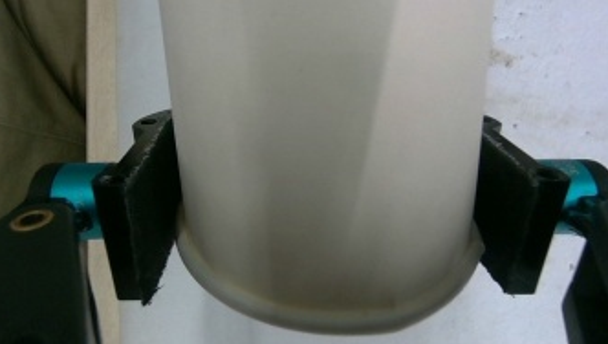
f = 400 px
<question>Checking: how far is pixel (306, 94) from my camera right now?
a. 116 millimeters b. 64 millimeters c. 35 millimeters</question>
<answer>b</answer>
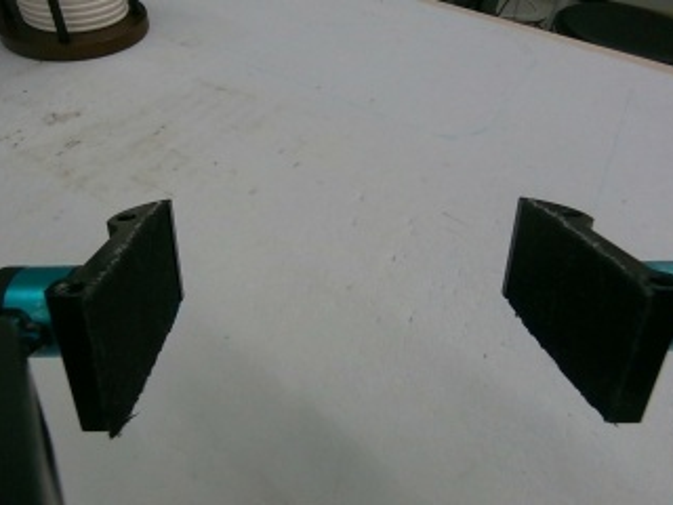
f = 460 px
<question>Checking: how far is pixel (453, 280) from my camera right now?
a. 982 millimeters b. 585 millimeters c. 207 millimeters d. 348 millimeters</question>
<answer>c</answer>
